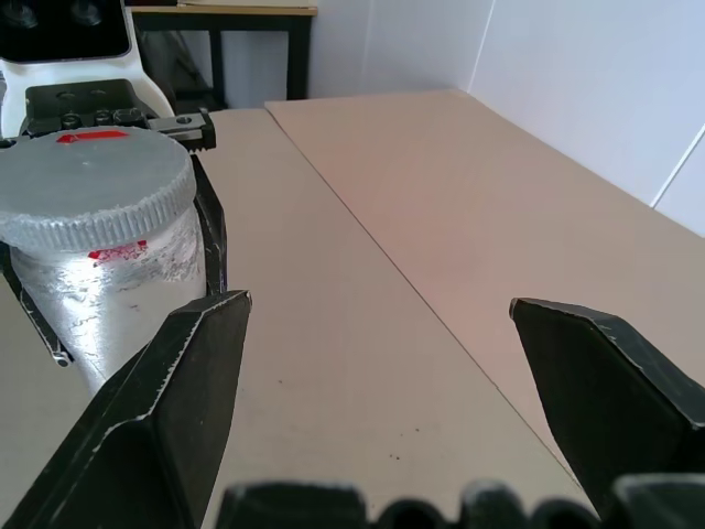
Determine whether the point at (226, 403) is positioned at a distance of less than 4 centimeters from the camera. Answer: Nope
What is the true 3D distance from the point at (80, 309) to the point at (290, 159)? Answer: 47.8 centimeters
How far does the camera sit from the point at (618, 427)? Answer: 6.8 centimeters
